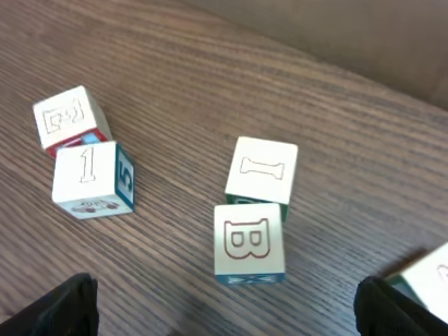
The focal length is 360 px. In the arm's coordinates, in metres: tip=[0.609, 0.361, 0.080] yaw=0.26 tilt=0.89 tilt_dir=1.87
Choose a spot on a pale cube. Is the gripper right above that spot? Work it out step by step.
Pale cube: at (93, 189)
Going straight down, the gripper lands at: (242, 313)
Error right in the picture ≈ -0.070 m
Error up in the picture ≈ 0.053 m
Picture right, in the arm's axes = (cos(yaw), sin(yaw)) = (cos(0.26), sin(0.26)) = (0.966, 0.257)
Picture up, in the arm's axes = (-sin(yaw), cos(yaw)) = (-0.257, 0.966)
Move = error right × picture right + error up × picture up = -0.070 × (0.966, 0.257) + 0.053 × (-0.257, 0.966) = (-0.081, 0.033) m
New position = tip + move = (0.609, 0.361) + (-0.081, 0.033) = (0.528, 0.394) m
Distance to move = √((-0.081)² + 0.033²) = 0.087 m
Lined up (within 0.02 m)? 0.087 ≥ 0.02, so no
